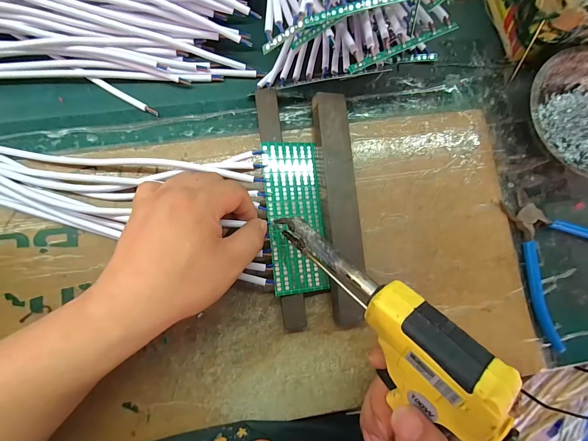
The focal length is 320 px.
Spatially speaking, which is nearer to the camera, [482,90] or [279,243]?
[279,243]

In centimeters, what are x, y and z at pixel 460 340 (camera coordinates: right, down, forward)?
(8.9, 6.4, 16.9)

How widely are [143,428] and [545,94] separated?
49.5 centimetres

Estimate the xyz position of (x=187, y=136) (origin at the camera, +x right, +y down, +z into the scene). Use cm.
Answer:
(-10.3, -8.1, 30.5)

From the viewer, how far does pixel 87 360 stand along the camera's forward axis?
17.8 centimetres

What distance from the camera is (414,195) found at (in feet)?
1.01

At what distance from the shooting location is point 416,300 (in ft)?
0.61

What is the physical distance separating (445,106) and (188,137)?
0.853 feet

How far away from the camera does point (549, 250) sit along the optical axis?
31.2 cm

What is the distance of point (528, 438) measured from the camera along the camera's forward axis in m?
0.68

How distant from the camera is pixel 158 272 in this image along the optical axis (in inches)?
7.44

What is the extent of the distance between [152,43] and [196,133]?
0.09m

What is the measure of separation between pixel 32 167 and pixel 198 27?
198 millimetres

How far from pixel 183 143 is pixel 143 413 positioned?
0.24m

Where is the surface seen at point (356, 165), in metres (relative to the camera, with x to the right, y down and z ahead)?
(0.060, -0.053, 0.306)

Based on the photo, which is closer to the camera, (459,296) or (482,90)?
(459,296)

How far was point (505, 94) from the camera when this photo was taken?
332mm

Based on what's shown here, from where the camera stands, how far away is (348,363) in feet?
0.93

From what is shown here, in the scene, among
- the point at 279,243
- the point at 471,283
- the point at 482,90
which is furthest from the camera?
the point at 482,90

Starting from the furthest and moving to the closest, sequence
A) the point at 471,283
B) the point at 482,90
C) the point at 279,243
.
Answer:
1. the point at 482,90
2. the point at 471,283
3. the point at 279,243

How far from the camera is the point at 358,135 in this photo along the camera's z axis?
12.24 inches

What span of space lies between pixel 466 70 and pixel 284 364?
34.9 cm

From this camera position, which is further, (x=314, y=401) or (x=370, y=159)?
(x=370, y=159)
